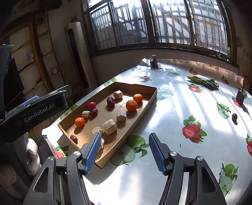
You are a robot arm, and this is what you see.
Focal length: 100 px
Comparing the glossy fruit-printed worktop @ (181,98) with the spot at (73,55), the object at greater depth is the spot at (73,55).
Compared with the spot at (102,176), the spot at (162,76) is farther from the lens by 32.9 centimeters.
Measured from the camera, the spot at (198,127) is 20.0 centimeters away.
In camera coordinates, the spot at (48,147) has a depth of 20.1 centimeters.
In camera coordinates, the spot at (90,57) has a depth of 181.4 centimeters.
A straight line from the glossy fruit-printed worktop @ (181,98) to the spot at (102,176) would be 34.7 centimeters long.
